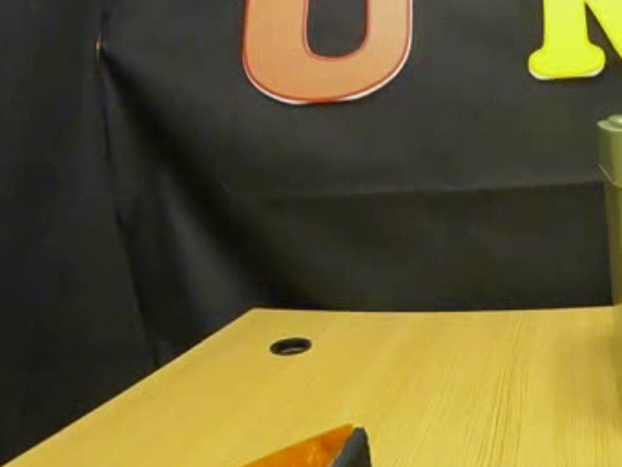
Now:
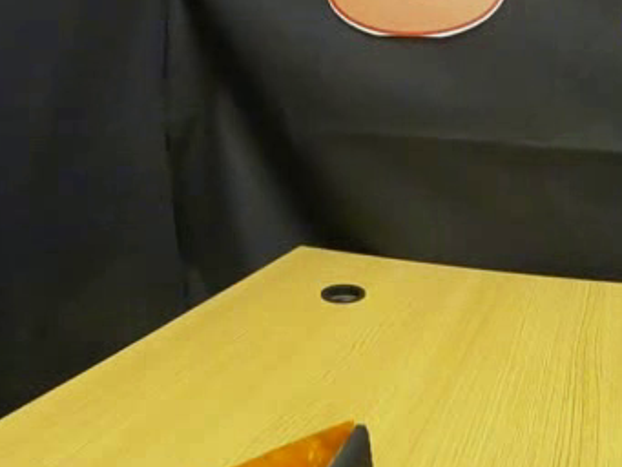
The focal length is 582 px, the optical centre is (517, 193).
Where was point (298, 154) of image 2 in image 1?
[239, 220]
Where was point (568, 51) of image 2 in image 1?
[473, 97]
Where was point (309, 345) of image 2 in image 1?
[262, 392]
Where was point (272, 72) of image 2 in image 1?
[206, 145]
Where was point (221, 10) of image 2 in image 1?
[152, 91]
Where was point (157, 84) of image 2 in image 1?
[104, 167]
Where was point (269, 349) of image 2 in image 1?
[225, 400]
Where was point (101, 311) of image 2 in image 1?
[80, 383]
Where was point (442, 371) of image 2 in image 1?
[381, 405]
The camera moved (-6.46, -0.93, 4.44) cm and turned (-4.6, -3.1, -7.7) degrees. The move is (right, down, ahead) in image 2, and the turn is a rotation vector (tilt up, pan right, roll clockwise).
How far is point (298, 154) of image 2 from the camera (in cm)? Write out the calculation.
In image 1: (239, 220)
Lens distortion: too large to triangulate
Depth ≈ 83.3 cm
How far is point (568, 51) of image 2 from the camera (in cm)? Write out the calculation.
In image 1: (473, 97)
Lens distortion: too large to triangulate
Depth ≈ 80.5 cm
